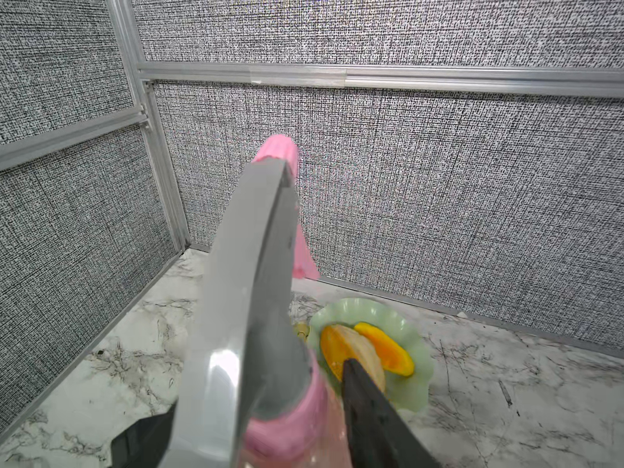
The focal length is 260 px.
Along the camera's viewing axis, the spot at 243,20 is 47.9 centimeters out.
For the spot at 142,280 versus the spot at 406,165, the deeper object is the spot at 142,280.
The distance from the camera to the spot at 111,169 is 56.0 centimeters.
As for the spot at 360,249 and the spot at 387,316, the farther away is the spot at 360,249.
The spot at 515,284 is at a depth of 60.8 centimeters.
